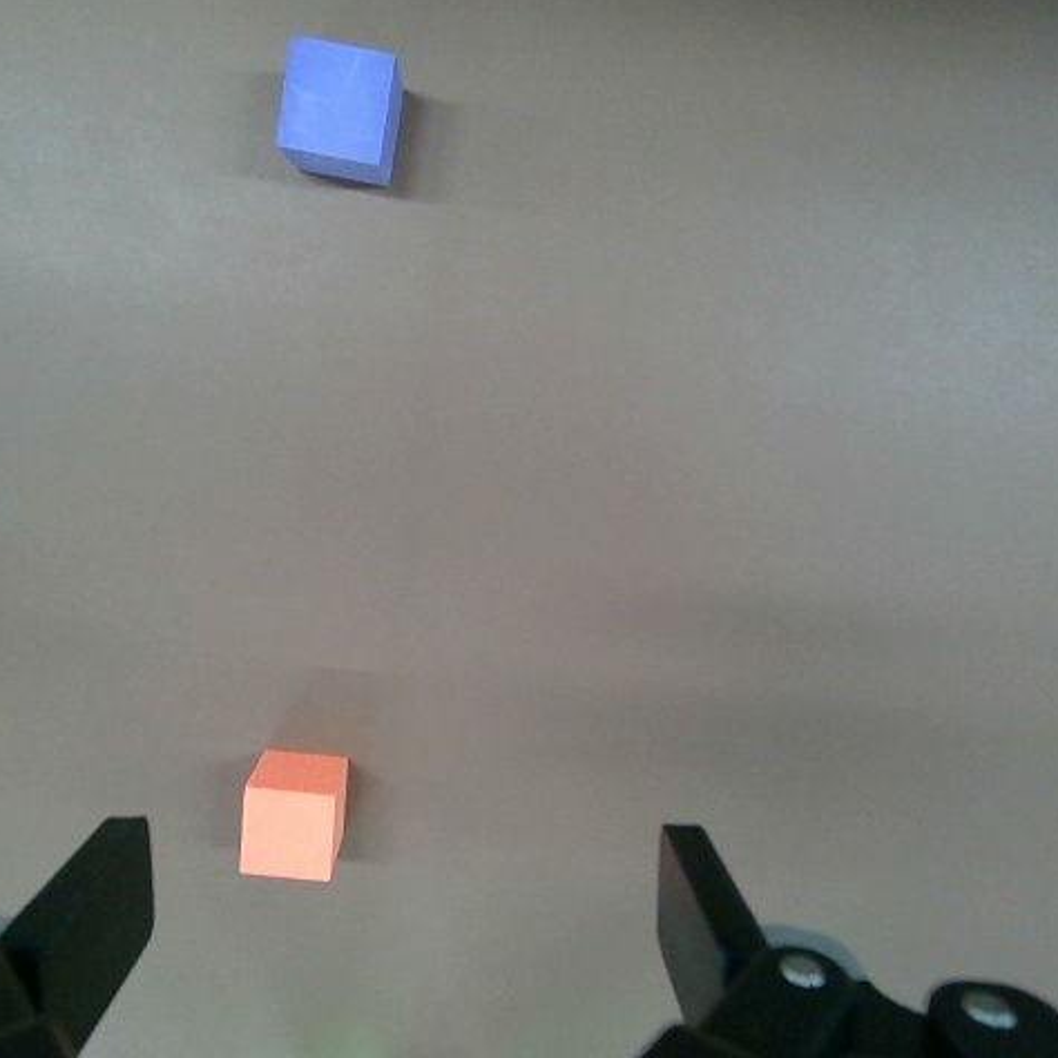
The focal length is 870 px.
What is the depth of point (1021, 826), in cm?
63.3
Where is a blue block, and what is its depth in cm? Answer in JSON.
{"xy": [342, 97], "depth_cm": 48.5}
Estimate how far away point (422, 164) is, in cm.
54.7
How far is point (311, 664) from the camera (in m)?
0.607
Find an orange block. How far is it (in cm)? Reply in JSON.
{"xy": [293, 802], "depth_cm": 56.8}
